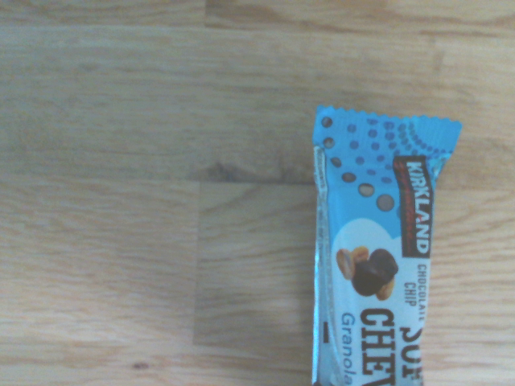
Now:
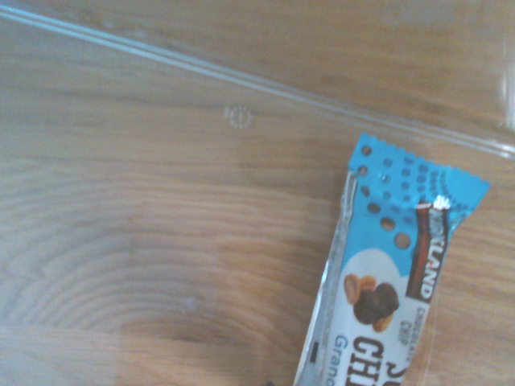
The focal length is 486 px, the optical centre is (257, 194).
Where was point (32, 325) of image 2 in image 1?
out of view
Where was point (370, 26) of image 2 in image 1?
out of view
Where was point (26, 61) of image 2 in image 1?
out of view
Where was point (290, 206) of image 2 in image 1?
out of view
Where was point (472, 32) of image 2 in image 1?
out of view
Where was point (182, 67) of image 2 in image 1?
out of view
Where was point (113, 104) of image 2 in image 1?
out of view
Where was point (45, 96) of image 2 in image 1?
out of view
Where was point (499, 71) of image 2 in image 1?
out of view
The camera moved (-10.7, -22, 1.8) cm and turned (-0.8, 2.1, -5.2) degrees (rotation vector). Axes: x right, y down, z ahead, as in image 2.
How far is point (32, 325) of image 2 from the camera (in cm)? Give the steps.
In image 1: out of view, so can't triangulate
Depth by eye: about 16.4 cm
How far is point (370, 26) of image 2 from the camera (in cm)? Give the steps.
In image 1: out of view, so can't triangulate
Depth by eye: about 17.7 cm
